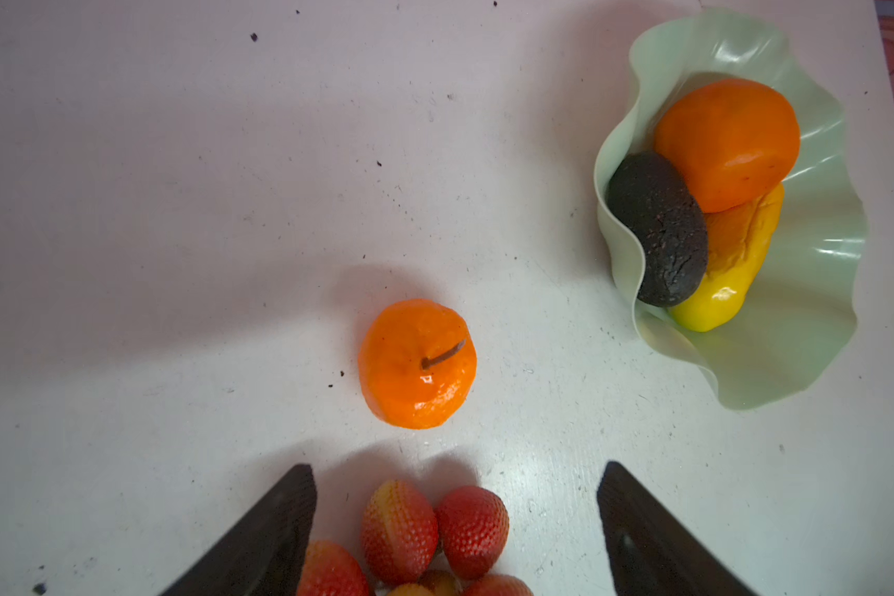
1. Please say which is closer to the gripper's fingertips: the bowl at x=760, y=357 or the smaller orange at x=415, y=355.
smaller orange
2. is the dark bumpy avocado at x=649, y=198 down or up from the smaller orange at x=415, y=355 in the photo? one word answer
up
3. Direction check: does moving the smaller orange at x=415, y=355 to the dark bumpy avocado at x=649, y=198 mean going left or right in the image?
right
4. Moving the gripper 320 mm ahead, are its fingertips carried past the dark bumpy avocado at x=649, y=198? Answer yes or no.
yes
